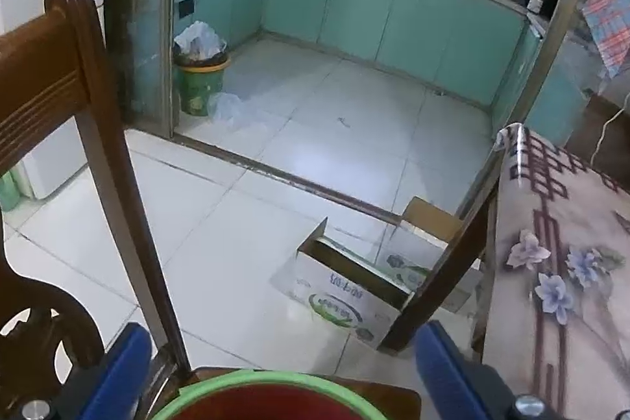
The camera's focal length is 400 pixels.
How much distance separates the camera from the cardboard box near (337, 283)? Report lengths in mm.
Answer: 1061 millimeters
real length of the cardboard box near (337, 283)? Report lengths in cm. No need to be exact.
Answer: 33 centimeters
